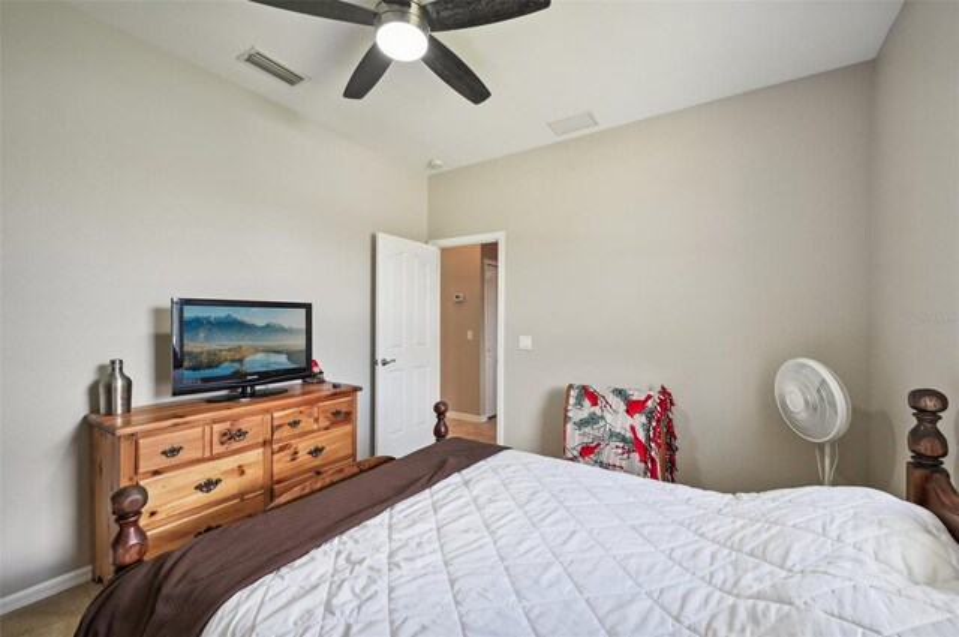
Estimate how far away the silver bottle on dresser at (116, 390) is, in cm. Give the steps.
Opposite edges: (117, 358), (115, 415)
True size ≈ 28.2 cm
Size in pixels = √((117 − 115)² + (415 − 358)²) = 57 px
Focal length ≈ 400 px
Depth = focal length × true size / size in pixels = 400 × 28.2 / 57 = 197.9 cm
